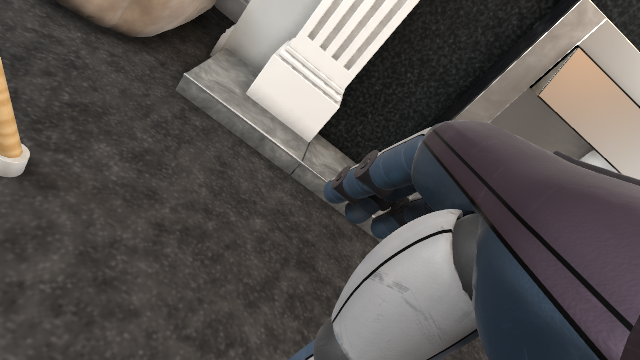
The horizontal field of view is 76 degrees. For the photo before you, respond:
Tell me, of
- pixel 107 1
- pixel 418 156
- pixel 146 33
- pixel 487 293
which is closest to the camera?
pixel 487 293

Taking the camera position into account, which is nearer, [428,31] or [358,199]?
[358,199]

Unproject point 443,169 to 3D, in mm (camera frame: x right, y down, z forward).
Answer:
(28, -2, 95)

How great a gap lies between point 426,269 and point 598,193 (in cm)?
2.9

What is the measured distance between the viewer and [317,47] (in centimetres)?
92.7

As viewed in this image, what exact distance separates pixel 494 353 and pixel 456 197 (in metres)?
0.032

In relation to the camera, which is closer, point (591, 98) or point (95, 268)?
point (95, 268)

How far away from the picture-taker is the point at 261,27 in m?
1.070

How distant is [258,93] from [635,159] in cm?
85.1

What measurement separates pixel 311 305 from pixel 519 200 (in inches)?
27.38

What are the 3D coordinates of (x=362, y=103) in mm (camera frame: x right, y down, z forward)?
(109, -196, 1048)

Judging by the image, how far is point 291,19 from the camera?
41.32 inches

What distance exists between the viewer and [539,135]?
1.089 meters

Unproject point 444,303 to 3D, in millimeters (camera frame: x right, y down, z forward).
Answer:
(22, 22, 73)

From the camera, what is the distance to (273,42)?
1.085 meters

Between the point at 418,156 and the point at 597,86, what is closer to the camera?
the point at 418,156

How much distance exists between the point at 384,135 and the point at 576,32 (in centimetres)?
46.7

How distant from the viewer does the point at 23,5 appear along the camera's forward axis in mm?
776

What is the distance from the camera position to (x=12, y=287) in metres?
0.450

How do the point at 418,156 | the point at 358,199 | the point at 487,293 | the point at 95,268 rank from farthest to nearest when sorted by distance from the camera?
the point at 95,268, the point at 358,199, the point at 418,156, the point at 487,293

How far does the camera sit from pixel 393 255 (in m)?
0.080

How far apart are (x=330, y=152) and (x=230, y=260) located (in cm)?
48.4

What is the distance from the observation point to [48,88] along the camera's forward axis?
26.64 inches
